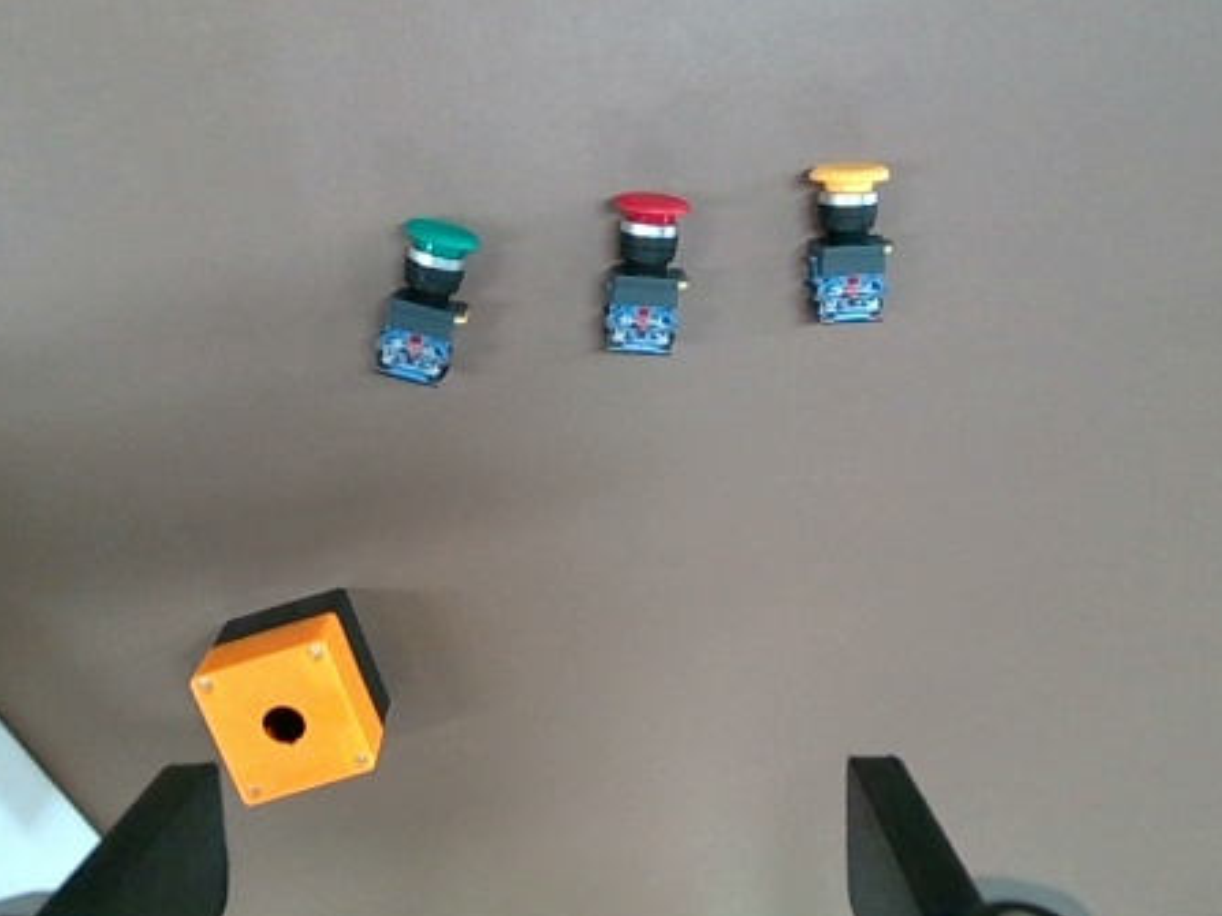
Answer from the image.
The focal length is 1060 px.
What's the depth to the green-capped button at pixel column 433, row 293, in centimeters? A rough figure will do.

52

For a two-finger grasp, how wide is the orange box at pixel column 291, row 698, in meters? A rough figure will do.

0.09

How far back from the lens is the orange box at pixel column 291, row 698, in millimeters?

529

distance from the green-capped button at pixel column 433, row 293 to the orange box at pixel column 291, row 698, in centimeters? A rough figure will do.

21

